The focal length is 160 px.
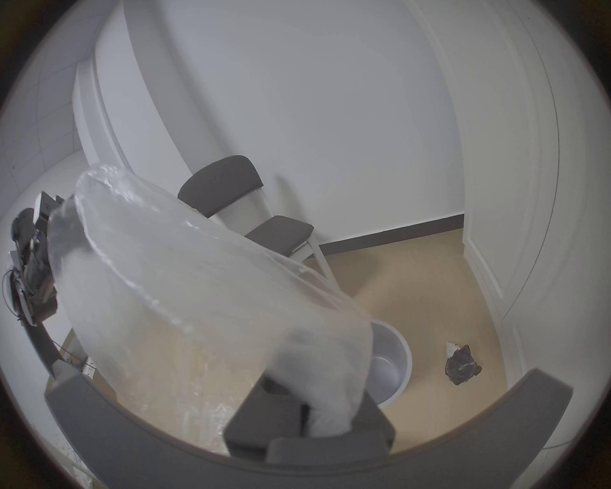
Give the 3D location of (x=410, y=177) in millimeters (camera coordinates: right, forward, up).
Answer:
(496, 663, 322)

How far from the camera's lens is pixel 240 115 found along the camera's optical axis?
26.80 inches

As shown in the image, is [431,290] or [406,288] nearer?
[431,290]

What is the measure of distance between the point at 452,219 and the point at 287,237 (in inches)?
34.39

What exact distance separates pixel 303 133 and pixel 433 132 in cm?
59.1

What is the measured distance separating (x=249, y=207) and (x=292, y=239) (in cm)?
60.3

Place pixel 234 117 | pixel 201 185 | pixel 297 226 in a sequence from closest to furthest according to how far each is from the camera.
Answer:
1. pixel 297 226
2. pixel 201 185
3. pixel 234 117

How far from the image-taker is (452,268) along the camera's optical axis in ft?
1.904

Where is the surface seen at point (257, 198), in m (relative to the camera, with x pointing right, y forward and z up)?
(-0.295, 0.977, 0.290)

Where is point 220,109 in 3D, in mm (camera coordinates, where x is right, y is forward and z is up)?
(-462, 674, 738)

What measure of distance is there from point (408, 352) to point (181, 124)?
4.088 ft

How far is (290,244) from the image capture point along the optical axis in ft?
1.620

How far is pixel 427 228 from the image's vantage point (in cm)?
77.7

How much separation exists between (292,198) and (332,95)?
1.847ft

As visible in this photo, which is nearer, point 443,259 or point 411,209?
point 443,259

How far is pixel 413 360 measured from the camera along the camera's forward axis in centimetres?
41.5

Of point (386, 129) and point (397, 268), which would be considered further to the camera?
point (397, 268)

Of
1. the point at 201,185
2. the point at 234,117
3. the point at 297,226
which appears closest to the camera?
the point at 297,226

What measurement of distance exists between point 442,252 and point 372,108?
74.1 centimetres

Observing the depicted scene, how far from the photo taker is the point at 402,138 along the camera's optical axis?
1.878 ft

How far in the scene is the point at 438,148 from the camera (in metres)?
0.539

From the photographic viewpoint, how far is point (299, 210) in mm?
957

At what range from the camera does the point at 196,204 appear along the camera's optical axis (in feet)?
2.079
